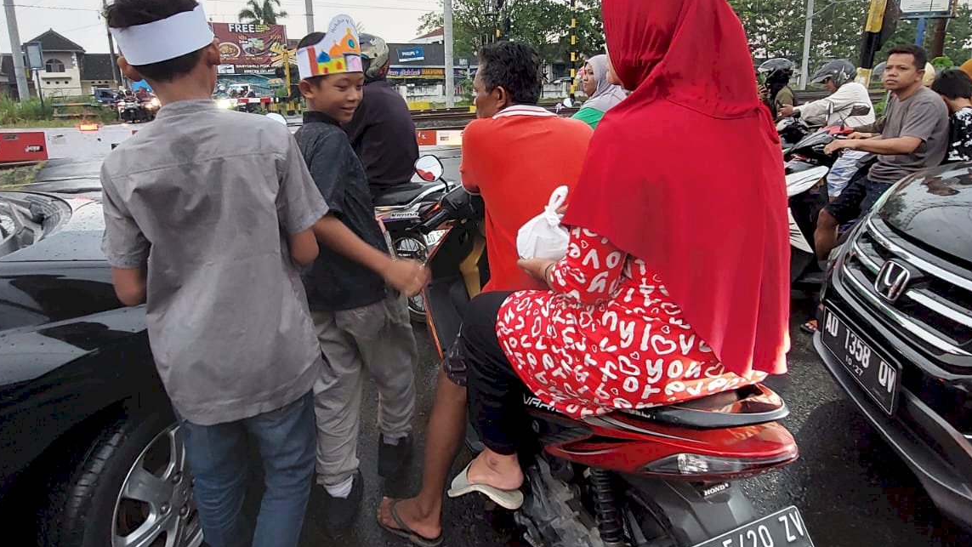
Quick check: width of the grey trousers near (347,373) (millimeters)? 304 mm.
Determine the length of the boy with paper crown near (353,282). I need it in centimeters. 147.5 cm.
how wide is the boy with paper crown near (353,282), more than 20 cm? Yes.
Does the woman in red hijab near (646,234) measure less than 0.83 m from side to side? Yes.
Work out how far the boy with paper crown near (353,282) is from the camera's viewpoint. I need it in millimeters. 2032 mm.
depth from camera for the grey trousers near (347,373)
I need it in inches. 84.5 in.
